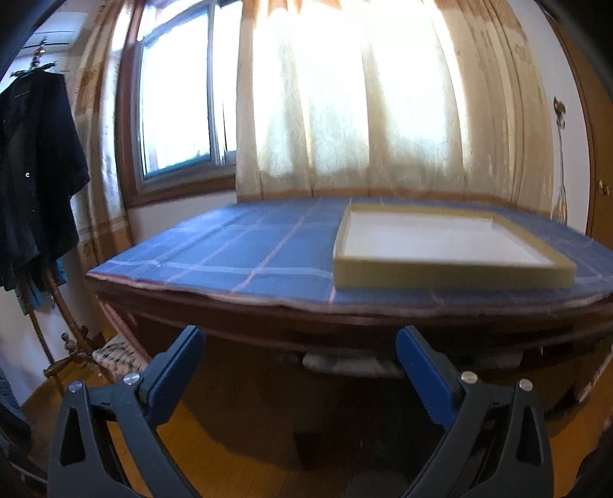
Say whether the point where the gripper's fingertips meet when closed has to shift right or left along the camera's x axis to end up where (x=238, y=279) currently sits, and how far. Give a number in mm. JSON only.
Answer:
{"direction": "left", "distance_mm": 64}

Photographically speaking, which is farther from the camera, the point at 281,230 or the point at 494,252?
the point at 281,230

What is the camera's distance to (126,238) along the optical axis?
3.391 ft

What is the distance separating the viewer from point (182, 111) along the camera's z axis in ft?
2.718

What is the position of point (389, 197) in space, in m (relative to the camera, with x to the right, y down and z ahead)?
(0.266, -0.192, 0.649)

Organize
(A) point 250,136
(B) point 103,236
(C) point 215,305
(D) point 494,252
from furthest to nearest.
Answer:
(B) point 103,236 > (A) point 250,136 > (D) point 494,252 > (C) point 215,305

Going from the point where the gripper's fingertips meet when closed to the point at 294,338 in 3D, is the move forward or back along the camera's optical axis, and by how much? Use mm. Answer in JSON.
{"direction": "forward", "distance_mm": 70}

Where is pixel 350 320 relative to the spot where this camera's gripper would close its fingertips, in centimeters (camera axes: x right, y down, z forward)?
(3.9, 1.0, 4.3)

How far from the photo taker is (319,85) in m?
0.546

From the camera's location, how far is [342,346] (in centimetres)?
19.2

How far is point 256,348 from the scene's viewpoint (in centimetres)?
26.8

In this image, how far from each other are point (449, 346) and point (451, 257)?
0.124m

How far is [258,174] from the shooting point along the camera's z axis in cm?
73.9

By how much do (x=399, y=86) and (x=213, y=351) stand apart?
0.774m

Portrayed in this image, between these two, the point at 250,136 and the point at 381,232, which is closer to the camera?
the point at 381,232

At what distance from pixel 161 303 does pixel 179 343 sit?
17.9cm

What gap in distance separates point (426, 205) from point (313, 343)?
530 mm

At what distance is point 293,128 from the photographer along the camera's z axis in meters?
0.626

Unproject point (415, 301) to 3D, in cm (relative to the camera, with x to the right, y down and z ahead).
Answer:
(9.3, 3.2, 17.2)

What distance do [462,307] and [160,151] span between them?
1.308m

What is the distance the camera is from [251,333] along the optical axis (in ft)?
0.695

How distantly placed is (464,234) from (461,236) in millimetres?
13

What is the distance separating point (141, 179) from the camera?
3.305 ft

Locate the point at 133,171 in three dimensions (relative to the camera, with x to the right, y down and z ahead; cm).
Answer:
(-92.8, -50.6, 99.4)

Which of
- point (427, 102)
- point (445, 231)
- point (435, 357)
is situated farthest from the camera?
point (427, 102)

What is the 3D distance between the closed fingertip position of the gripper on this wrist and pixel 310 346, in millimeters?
83

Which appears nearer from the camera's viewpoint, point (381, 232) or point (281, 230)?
point (381, 232)
